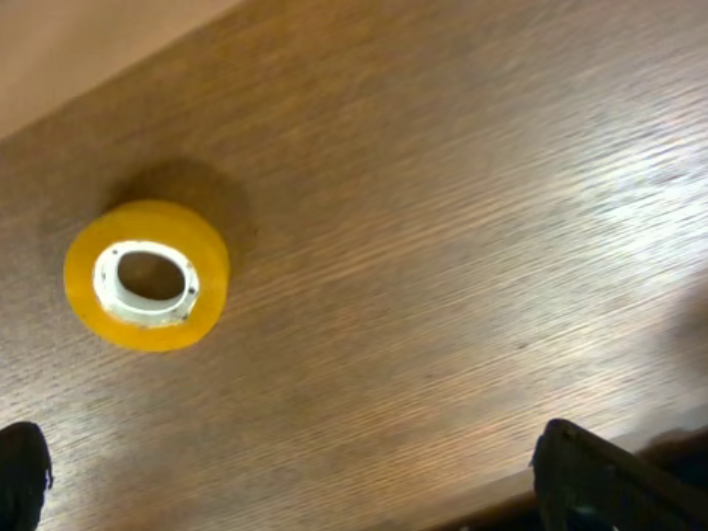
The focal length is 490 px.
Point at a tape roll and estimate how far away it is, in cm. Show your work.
Pixel: (151, 227)
Edges: (65, 276), (228, 276)
Size in pixels = 228 − 65 = 163 px
True size ≈ 5.7 cm
Distance from the camera = focal length × true size ÷ size in pixels = 490 × 5.7 ÷ 163 = 17.1 cm
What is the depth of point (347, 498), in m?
0.232
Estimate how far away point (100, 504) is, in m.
0.226
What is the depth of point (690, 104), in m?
0.181
